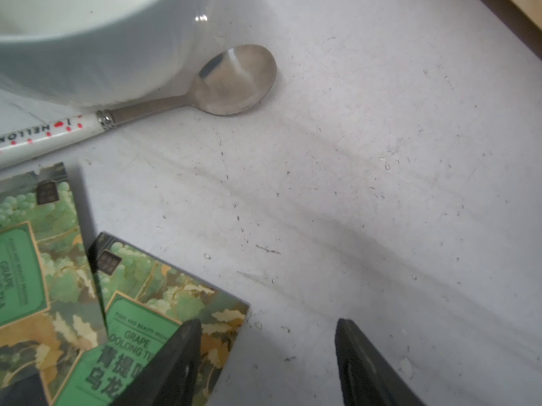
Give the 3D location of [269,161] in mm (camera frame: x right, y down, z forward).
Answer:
(-1, -22, 130)

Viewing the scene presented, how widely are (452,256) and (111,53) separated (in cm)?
18.5

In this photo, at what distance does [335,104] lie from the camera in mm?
146

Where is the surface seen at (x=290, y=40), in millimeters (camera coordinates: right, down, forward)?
(13, -102, 152)

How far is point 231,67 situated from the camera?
12.8 cm

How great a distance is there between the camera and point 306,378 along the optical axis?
4.26 inches

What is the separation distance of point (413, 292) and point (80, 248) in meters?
0.168

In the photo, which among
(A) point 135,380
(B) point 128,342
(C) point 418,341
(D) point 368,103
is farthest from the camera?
(D) point 368,103

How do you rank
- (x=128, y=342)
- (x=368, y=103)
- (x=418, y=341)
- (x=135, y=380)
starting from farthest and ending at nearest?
(x=368, y=103), (x=418, y=341), (x=128, y=342), (x=135, y=380)

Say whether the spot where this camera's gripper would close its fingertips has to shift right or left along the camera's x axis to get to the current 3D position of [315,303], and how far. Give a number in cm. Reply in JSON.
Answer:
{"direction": "right", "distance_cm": 2.3}

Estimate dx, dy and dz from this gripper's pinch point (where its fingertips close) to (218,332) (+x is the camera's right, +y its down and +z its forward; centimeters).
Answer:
(-2.4, 0.6, 1.1)

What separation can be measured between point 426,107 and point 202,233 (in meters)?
0.167

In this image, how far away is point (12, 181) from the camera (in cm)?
10.2

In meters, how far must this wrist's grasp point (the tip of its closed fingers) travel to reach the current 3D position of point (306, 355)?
0.030

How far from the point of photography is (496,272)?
0.449 feet

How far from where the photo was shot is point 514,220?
147 mm

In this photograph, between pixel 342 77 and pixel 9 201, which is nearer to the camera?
pixel 9 201

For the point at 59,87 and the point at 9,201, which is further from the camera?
the point at 9,201

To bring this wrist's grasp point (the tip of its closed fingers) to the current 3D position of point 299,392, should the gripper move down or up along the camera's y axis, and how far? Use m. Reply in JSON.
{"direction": "down", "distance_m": 0.032}

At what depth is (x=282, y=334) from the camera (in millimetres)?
111

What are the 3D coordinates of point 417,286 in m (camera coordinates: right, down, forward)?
(0.081, 0.043, 0.127)

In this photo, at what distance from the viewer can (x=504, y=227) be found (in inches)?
5.71

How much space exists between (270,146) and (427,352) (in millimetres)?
133

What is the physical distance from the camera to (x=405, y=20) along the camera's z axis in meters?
0.173

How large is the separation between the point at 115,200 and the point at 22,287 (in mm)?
48

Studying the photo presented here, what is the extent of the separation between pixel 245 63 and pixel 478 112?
0.548 feet
